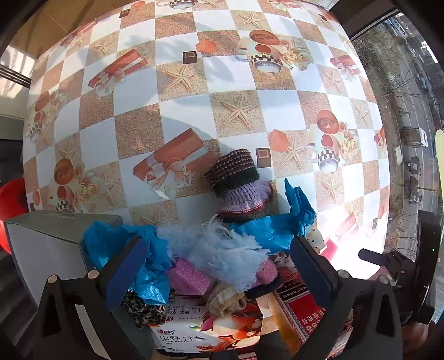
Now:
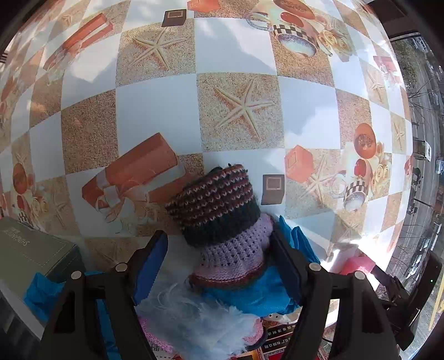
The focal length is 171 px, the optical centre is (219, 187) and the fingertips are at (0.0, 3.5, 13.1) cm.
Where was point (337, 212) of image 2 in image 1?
[315, 173]
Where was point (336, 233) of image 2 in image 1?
[319, 190]
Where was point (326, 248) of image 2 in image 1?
[314, 202]
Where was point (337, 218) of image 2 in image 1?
[316, 178]
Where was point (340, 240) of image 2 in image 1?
[325, 197]
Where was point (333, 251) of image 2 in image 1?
[321, 205]
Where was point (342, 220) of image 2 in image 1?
[321, 180]
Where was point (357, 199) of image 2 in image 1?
[331, 164]
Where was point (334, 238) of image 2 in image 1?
[319, 194]
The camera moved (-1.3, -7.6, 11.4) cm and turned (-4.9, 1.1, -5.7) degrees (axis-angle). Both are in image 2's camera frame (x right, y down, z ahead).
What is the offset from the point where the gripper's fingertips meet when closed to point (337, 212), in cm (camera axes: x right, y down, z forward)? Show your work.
In image 1: (315, 173)
Lens distortion: too large to triangulate
Depth by eye ≈ 13.6 cm
Right of the camera ≈ 11.4 cm
Down from the camera ≈ 2.4 cm
From the fingertips = (right, down, depth) − fingertips = (11.4, 2.4, 13.6) − (0.0, 3.5, 13.1) = (11.4, -1.1, 0.5) cm
Would closing now pinch that exact spot? no
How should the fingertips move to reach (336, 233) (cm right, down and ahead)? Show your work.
In image 1: (319, 190)
Lens distortion: too large to triangulate
Depth by eye ≈ 14.2 cm
Right of the camera ≈ 12.1 cm
Down from the camera ≈ 4.8 cm
From the fingertips = (right, down, depth) − fingertips = (12.1, 4.8, 14.2) − (0.0, 3.5, 13.1) = (12.1, 1.3, 1.1) cm
Would closing now pinch that exact spot? no
